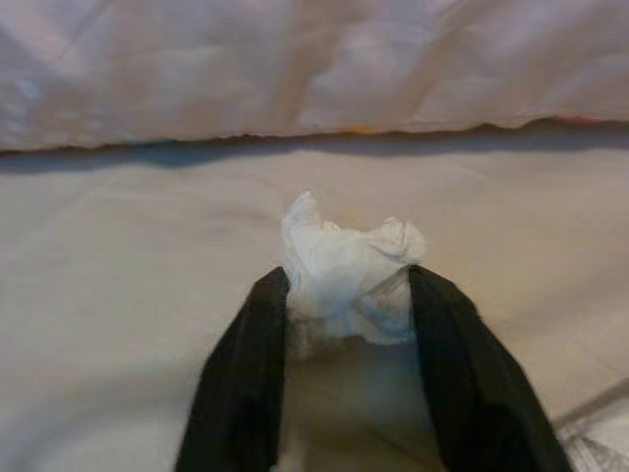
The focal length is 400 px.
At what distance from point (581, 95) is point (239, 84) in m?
0.115

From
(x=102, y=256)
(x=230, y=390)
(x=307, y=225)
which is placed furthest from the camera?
(x=102, y=256)

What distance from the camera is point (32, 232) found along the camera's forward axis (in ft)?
0.453

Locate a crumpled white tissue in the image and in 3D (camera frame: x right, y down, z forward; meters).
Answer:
[347,257], at (0.008, 0.006, 0.094)

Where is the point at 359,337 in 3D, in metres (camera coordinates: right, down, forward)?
(0.011, 0.026, 0.098)

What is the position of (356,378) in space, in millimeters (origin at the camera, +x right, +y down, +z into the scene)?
(10, 34, 93)

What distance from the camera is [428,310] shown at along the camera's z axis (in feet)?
0.283

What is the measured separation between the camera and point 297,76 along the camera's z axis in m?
0.129

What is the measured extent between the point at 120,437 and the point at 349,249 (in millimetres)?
69

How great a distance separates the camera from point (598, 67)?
0.123 meters

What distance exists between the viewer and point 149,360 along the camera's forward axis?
0.104 metres

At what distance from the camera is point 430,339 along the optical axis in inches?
3.33

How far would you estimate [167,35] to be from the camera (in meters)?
0.116

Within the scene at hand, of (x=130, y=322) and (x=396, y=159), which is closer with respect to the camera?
(x=130, y=322)

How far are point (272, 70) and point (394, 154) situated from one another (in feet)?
0.186

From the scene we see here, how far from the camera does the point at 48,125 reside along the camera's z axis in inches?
5.62

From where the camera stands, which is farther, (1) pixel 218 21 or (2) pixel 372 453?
(1) pixel 218 21

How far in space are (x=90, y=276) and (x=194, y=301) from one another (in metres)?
0.038
